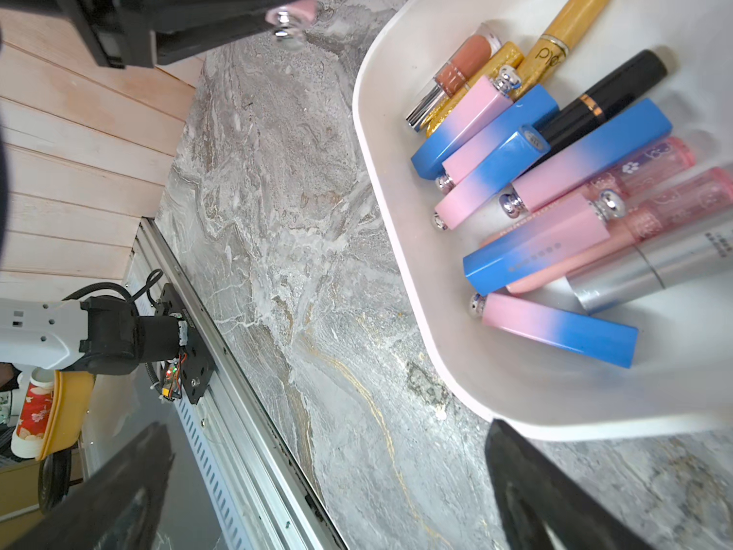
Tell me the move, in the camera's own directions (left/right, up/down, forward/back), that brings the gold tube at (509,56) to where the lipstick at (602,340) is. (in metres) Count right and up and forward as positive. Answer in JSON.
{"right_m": 0.024, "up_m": -0.162, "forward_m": -0.045}

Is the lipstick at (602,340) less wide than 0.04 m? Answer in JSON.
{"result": true}

